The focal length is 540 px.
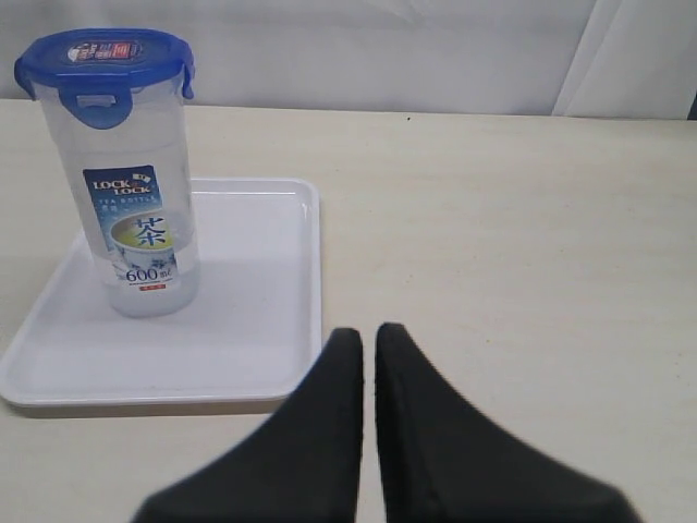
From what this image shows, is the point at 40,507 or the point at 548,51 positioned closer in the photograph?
the point at 40,507

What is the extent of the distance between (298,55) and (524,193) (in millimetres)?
322

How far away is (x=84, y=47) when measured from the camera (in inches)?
11.08

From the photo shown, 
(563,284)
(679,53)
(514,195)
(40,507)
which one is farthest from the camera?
(679,53)

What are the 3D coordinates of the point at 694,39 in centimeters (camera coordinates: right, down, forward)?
(41.4, -23.6, 64.7)

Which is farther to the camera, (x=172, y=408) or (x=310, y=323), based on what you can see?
(x=310, y=323)

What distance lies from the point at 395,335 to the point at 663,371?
0.341 metres

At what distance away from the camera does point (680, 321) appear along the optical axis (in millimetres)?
412

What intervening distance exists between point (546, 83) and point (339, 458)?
706 millimetres

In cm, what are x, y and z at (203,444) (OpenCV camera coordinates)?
(-8.2, 11.7, 30.6)

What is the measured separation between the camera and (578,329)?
399 millimetres

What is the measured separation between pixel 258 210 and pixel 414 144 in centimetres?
22.7

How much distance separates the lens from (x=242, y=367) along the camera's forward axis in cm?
35.0

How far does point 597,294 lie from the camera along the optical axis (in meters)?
0.432

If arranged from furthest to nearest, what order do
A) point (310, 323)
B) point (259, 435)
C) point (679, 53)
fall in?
point (679, 53) > point (310, 323) > point (259, 435)

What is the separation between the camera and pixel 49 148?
0.566m

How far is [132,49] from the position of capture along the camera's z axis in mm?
284

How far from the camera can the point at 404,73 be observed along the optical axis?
681 millimetres

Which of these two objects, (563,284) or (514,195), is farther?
(514,195)

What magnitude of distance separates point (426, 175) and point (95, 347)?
1.176 ft

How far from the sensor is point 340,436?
72mm

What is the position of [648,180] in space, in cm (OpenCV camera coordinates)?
(32.9, -6.2, 59.4)

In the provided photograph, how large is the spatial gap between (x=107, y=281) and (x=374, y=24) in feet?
1.456
